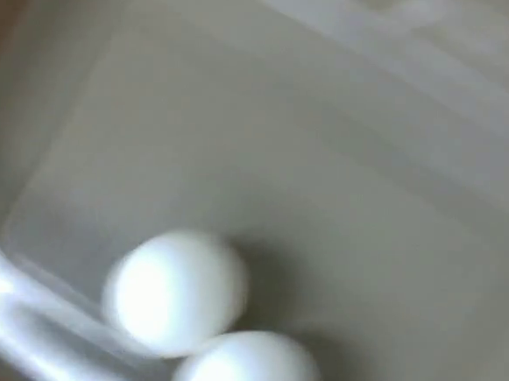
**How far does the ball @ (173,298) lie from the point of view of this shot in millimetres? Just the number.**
241

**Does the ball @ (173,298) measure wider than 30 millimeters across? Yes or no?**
Yes.

